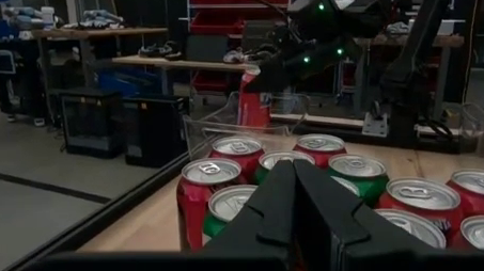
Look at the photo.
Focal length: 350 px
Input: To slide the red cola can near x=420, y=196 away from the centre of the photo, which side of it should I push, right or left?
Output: left
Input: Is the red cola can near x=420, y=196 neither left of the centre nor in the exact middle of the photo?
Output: yes
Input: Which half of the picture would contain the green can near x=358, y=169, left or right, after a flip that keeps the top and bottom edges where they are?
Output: left
